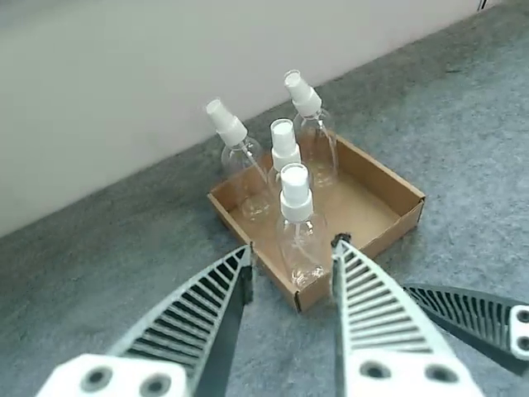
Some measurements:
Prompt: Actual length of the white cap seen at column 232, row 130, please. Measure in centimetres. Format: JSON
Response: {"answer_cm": 4.3}

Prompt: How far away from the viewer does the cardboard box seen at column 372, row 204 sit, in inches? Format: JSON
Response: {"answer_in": 15.5}

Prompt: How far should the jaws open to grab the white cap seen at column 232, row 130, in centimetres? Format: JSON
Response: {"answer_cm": 1.9}

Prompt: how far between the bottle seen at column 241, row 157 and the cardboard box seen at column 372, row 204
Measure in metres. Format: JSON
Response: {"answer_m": 0.149}

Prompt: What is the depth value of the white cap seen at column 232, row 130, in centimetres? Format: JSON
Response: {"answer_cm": 32.5}

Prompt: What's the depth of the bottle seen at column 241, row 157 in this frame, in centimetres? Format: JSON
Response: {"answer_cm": 35.3}

